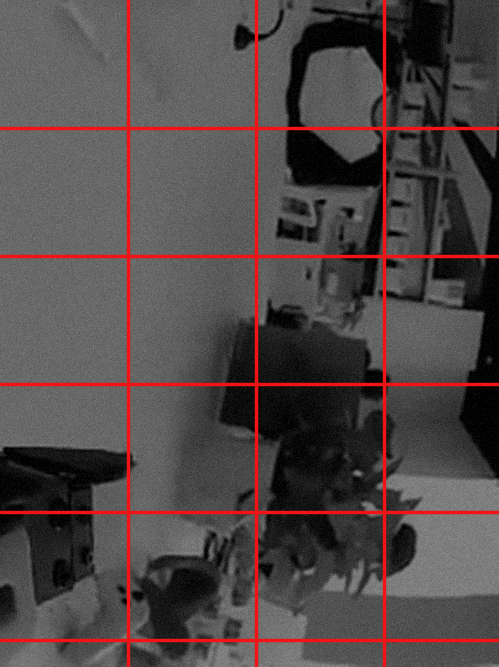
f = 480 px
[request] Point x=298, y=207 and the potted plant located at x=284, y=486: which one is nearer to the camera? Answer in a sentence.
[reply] Looking at point x=298, y=207 and the potted plant located at x=284, y=486, what sits nearer the lens is the potted plant located at x=284, y=486.
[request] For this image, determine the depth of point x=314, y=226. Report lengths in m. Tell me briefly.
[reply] The depth of point x=314, y=226 is 2.89 m.
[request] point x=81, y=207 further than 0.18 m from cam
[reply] yes
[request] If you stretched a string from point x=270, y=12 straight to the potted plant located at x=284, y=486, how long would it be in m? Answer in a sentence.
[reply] The Euclidean distance from point x=270, y=12 to the potted plant located at x=284, y=486 measures 0.79 m.
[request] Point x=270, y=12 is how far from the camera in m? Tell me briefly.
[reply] Point x=270, y=12 sits 0.71 m from the camera.
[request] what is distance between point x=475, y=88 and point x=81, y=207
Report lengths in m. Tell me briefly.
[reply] The distance of point x=475, y=88 from point x=81, y=207 is about 5.72 m.
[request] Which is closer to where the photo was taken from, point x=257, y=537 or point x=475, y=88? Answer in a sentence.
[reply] Of point x=257, y=537 and point x=475, y=88, the one in front from the camera's view is point x=257, y=537.
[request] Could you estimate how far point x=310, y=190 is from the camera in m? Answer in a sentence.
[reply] From where the picture was taken, point x=310, y=190 is about 2.56 m away.
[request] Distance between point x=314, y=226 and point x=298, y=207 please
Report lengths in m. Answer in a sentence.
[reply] Measured point to point, point x=314, y=226 and point x=298, y=207 are 0.19 m apart.
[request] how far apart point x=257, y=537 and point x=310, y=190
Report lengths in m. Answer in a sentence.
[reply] In the real scene, point x=257, y=537 and point x=310, y=190 are separated by 2.17 m, point to point.
